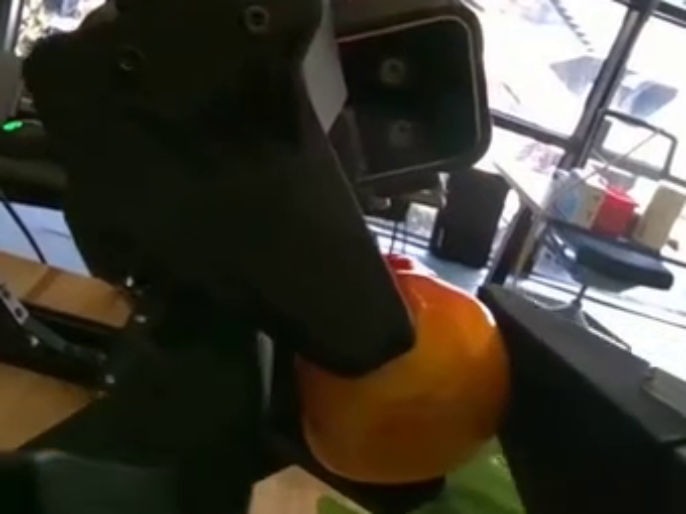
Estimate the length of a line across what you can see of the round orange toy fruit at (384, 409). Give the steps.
Physical span: about 3.1 cm
Edges: (326, 464), (488, 313)
Span in pixels = sqrt((488 - 326)^2 + (464 - 313)^2) = 221 px
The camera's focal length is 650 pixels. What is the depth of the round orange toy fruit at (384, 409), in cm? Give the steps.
Depth = focal length * physical span / span in pixels = 650 * 3.1 / 221 = 9.1 cm
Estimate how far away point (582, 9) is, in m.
3.364
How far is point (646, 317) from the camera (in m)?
3.636
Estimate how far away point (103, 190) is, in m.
0.113
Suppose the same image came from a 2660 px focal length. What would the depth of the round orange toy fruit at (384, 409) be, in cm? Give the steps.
Depth = focal length * physical span / span in pixels = 2660 * 3.1 / 221 = 37.3 cm
